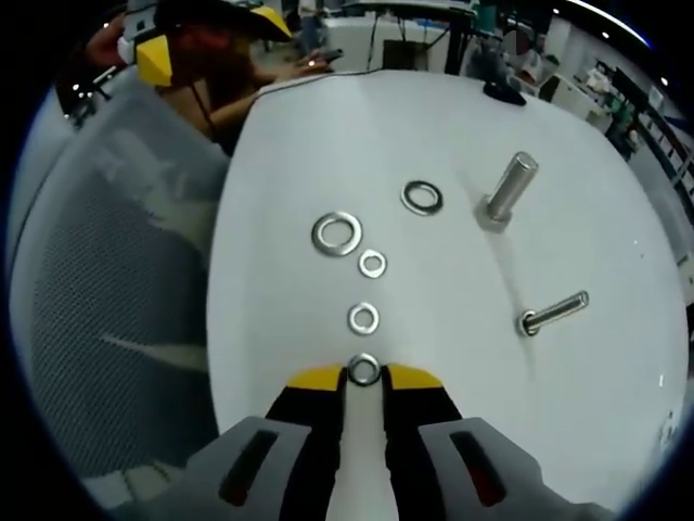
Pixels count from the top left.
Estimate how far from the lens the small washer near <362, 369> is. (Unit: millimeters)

About 124 millimeters.

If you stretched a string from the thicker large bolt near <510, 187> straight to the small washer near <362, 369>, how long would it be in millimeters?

I get 152 millimeters.

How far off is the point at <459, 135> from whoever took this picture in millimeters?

Estimated at 221 millimeters.

